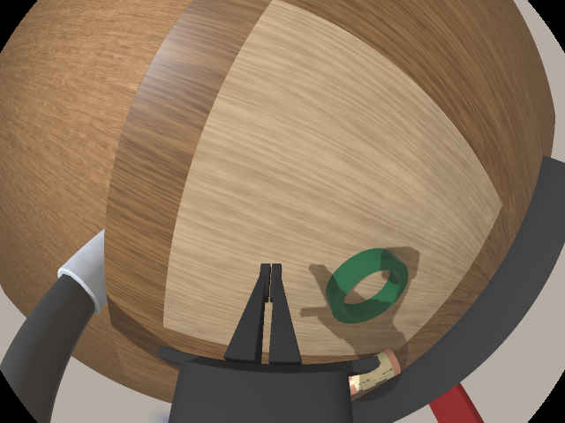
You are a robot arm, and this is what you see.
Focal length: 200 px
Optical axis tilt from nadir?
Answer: 23 deg.
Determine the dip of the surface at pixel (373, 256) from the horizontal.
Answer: 90 deg.
